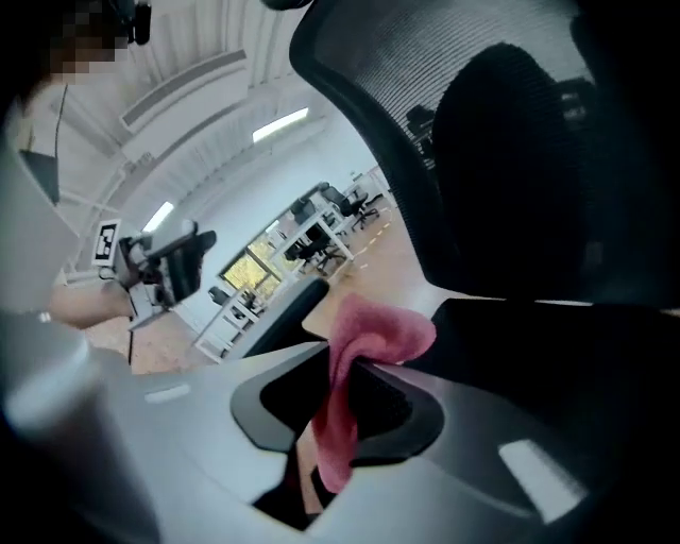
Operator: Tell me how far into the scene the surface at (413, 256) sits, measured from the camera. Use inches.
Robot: Its depth is about 48.4 inches.
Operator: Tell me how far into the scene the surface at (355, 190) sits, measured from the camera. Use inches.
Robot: Its depth is about 120.1 inches.
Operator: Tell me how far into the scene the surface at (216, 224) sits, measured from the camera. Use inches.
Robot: Its depth is about 120.1 inches.
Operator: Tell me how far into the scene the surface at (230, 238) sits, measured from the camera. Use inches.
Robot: Its depth is about 127.7 inches.
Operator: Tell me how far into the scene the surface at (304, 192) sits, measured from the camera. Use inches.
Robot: Its depth is about 153.6 inches.
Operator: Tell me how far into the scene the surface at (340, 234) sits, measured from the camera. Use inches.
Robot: Its depth is about 149.7 inches.
